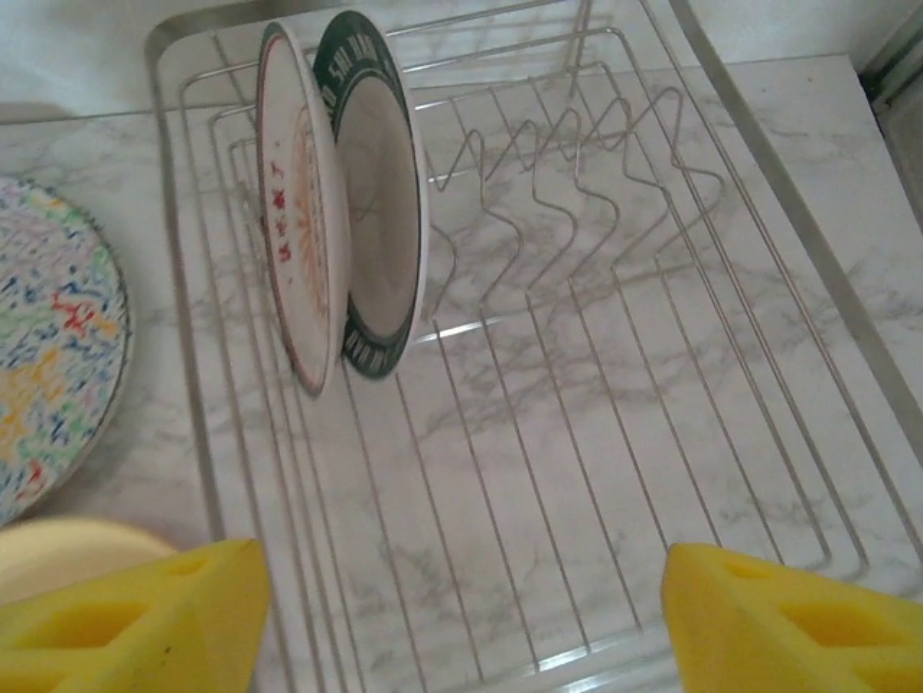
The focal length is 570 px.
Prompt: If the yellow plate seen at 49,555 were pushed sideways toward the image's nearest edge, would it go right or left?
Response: left

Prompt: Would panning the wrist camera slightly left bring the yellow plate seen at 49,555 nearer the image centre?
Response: yes

